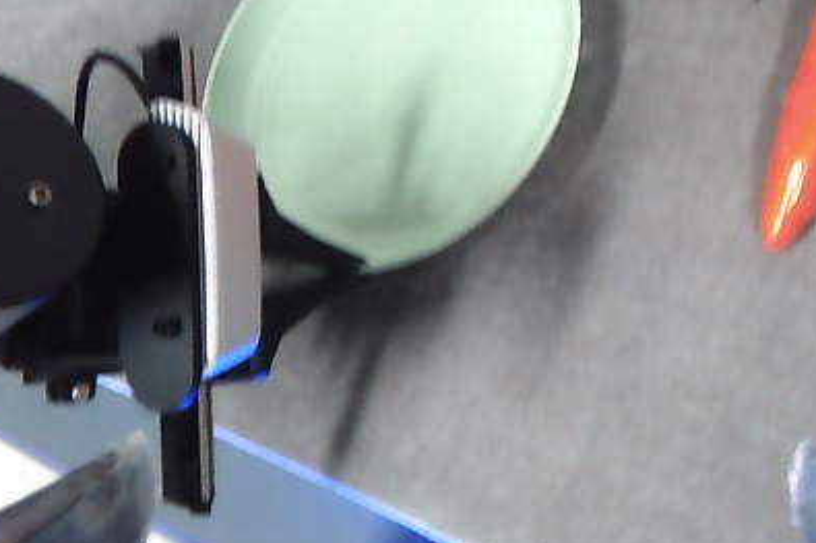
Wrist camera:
If we only count the gripper's forward direction, how far is the green plate located at (393, 73) from the fingertips?
35.2 cm
Find the gripper displacement, left-right and up-down in the camera view, that aligns it with the green plate located at (393, 73).
4.3 cm to the left, 0.5 cm up
